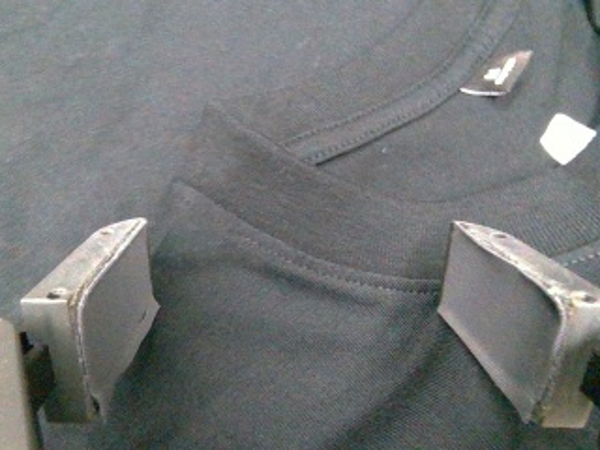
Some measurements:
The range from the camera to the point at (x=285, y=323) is 3.7 in.
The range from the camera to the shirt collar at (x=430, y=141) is 4.8 in.
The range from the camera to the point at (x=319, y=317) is 3.7 in.
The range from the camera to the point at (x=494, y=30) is 5.9 in.
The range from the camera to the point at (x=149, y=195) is 4.7 in.
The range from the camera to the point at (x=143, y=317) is 3.4 in.
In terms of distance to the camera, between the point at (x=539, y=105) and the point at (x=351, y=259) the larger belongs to the point at (x=539, y=105).
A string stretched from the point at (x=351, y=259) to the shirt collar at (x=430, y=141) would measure 1.8 in.
